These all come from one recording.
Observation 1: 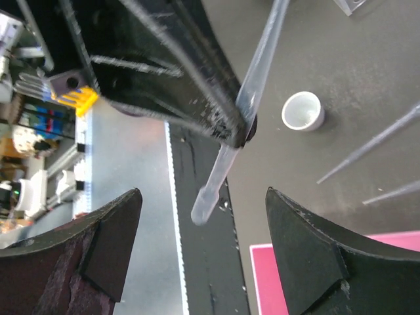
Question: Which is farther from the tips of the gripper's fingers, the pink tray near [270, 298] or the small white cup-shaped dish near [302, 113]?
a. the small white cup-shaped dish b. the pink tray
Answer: a

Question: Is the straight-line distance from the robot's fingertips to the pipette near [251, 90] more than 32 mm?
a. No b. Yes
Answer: b

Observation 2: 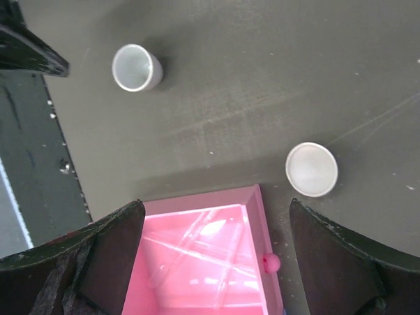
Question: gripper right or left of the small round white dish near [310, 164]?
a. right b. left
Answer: b

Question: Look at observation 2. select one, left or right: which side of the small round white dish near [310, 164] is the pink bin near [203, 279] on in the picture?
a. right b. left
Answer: b

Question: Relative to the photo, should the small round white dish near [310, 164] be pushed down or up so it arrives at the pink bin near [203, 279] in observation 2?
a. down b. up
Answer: a

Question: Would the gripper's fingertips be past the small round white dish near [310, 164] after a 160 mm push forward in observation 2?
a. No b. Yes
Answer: b

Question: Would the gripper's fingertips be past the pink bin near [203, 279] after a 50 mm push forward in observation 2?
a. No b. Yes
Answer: b

